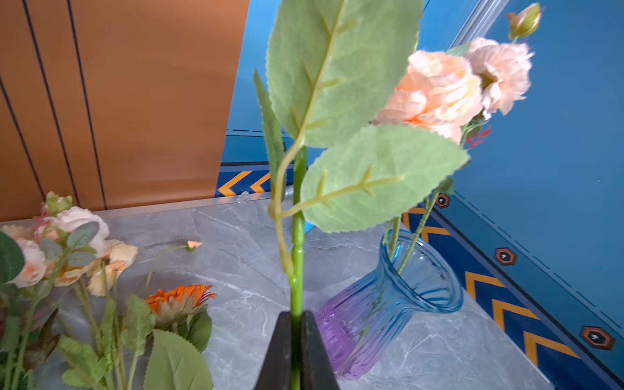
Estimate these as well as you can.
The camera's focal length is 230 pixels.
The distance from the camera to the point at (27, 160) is 30.1 centimeters.
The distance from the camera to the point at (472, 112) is 16.4 centimeters.
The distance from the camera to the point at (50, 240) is 26.7 centimeters.
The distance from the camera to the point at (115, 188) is 39.9 centimeters.
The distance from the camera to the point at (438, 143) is 7.1 centimeters.
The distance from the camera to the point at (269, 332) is 36.6 centimeters.
